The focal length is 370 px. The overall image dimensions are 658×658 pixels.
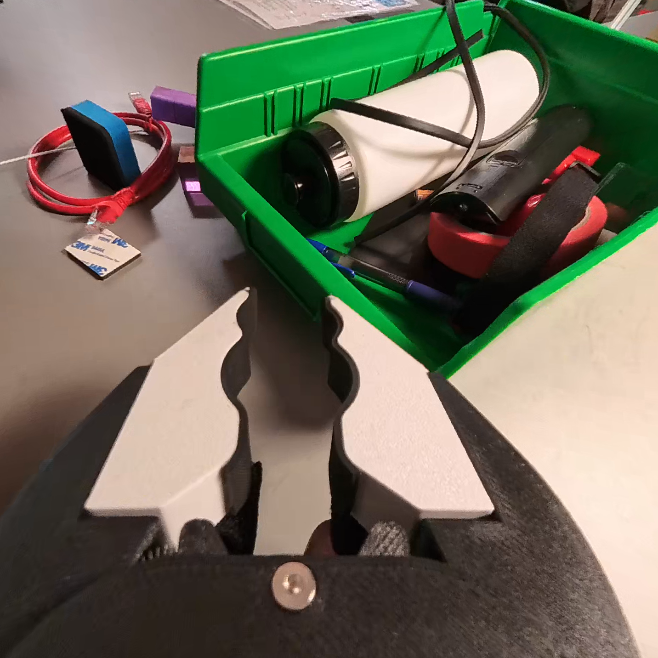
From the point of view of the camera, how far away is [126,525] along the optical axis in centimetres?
5.8

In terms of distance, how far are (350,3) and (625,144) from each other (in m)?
0.519

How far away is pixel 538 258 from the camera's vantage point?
0.204 meters

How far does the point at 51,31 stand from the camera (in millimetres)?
442

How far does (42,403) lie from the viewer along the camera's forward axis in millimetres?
178

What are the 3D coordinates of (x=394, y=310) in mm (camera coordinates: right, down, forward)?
(40, -11, 241)

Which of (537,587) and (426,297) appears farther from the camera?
(426,297)

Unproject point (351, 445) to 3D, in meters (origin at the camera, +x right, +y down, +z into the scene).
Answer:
(0.004, 0.024, 0.076)

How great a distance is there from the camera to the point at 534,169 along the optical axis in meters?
0.249

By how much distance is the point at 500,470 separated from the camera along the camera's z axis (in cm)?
7.5

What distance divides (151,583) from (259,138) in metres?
0.263

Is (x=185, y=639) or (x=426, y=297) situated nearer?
(x=185, y=639)

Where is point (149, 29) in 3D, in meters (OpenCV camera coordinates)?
(-0.239, -0.395, 0.472)

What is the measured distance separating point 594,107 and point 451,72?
0.123m

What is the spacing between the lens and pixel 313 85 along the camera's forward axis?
0.252 m

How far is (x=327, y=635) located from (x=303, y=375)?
16.4 centimetres

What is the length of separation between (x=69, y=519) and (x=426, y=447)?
0.067 m

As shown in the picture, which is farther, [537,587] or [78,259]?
[78,259]

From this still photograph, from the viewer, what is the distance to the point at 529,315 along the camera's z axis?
0.845ft

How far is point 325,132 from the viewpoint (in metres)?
0.227

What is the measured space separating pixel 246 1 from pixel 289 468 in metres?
0.697
